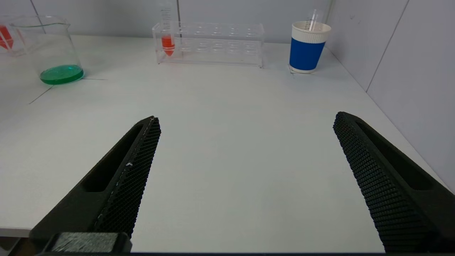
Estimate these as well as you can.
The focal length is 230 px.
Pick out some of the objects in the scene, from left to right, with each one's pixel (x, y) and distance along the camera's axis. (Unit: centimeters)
glass beaker: [47, 41]; 38.4 cm
plastic test tube: [165, 13]; 63.1 cm
clear test tube rack: [196, 43]; 56.1 cm
blue paper cup: [307, 46]; 46.0 cm

